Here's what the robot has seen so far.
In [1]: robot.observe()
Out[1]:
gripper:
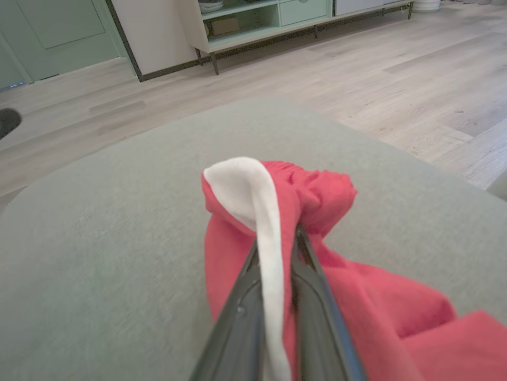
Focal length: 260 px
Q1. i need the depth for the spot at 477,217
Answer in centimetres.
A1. About 20.6 centimetres.

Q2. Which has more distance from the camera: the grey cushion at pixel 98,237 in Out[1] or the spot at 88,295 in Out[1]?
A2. The farther one is the grey cushion at pixel 98,237 in Out[1].

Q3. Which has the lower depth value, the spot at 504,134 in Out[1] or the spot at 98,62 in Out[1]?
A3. It looks like the spot at 504,134 in Out[1] is nearer.

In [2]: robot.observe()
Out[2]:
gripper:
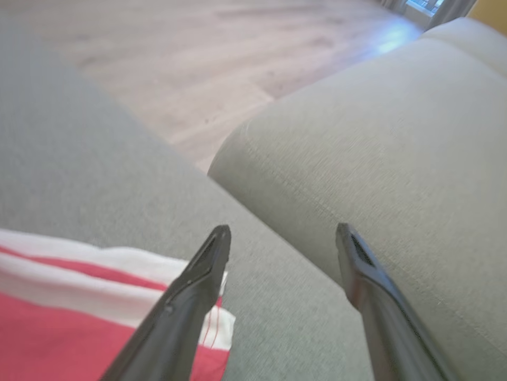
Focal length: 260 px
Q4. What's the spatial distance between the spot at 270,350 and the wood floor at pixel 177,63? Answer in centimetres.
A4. It's about 119.8 centimetres.

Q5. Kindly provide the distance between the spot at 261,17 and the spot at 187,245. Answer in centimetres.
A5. Roughly 195.8 centimetres.

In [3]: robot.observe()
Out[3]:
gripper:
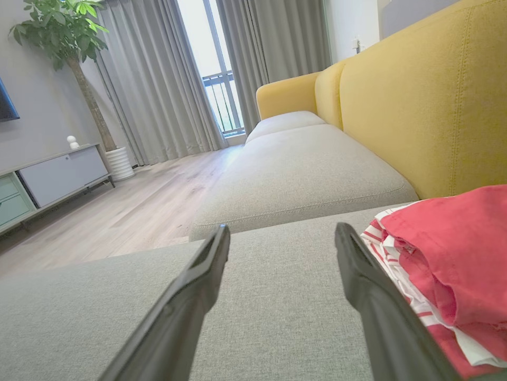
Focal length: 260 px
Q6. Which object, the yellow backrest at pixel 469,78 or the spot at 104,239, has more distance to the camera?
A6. The spot at 104,239 is deeper.

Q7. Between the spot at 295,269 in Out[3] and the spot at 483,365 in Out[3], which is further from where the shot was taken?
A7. The spot at 295,269 in Out[3] sits farther back.

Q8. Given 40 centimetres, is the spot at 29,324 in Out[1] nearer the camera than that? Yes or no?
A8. yes

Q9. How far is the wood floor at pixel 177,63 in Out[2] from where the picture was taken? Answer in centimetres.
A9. 114.0 centimetres.

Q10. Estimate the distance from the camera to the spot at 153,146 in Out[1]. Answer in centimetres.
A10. I'd estimate 41.3 centimetres.

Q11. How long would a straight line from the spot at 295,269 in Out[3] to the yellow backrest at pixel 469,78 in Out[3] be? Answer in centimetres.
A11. 45.3 centimetres

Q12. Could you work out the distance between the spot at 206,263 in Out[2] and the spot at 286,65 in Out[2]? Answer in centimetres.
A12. My estimate is 147.5 centimetres.

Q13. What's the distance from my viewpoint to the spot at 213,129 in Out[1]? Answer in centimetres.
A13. Roughly 42.2 centimetres from the viewpoint.

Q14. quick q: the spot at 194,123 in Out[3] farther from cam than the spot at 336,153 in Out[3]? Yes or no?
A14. yes

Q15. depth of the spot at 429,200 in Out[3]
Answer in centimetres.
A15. The spot at 429,200 in Out[3] sits about 24.8 centimetres away.

